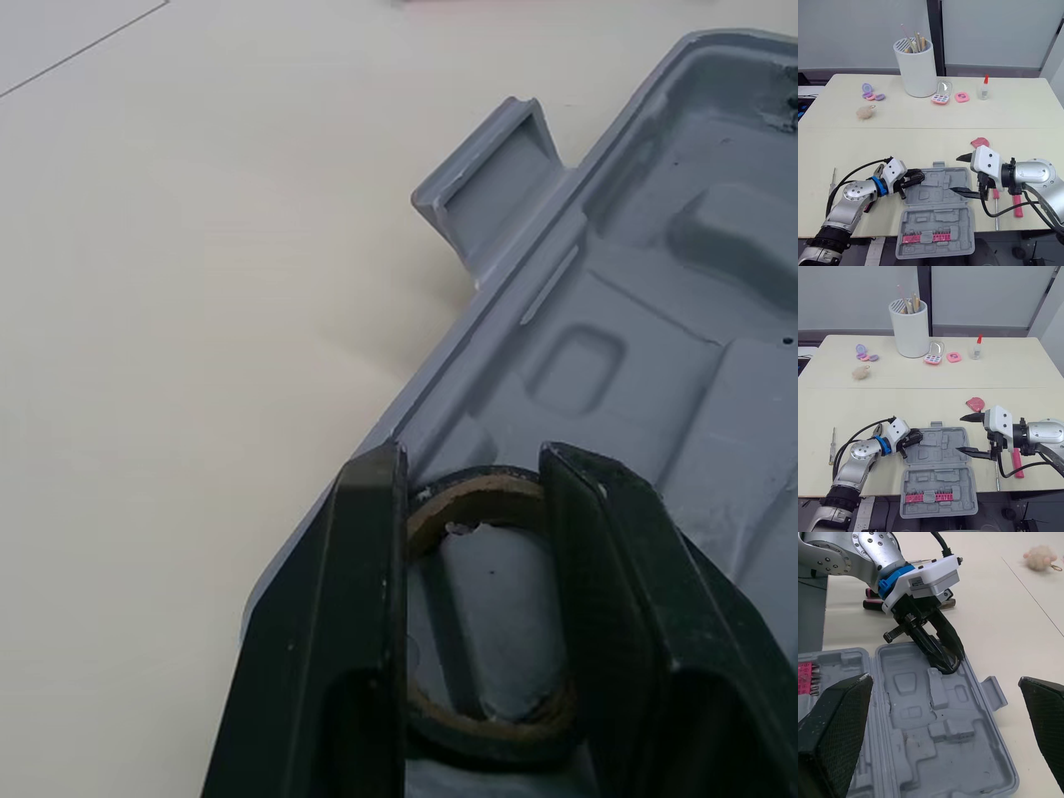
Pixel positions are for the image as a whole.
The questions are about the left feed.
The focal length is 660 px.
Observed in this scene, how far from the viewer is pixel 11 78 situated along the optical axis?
0.241 m

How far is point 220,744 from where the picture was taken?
0.181 feet

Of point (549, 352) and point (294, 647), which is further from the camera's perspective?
point (549, 352)

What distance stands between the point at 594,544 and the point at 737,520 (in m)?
0.038

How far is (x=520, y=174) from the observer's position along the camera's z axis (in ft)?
0.441

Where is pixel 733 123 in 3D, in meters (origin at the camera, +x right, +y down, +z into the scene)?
(0.087, -0.072, 0.166)

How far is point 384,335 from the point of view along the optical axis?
0.146m

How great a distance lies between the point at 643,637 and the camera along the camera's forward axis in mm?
60

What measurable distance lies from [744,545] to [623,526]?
3.7 centimetres

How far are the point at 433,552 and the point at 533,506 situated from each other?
17 mm

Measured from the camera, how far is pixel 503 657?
92 mm

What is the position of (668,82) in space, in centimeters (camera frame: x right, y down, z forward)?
(6.9, -8.1, 16.3)

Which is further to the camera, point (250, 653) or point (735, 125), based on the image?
point (735, 125)

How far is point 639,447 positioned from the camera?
113 mm

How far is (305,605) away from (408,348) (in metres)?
0.084

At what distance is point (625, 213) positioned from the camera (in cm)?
14.7

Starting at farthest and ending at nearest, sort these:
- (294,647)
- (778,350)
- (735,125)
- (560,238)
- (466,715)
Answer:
(735,125) > (560,238) > (778,350) > (466,715) > (294,647)
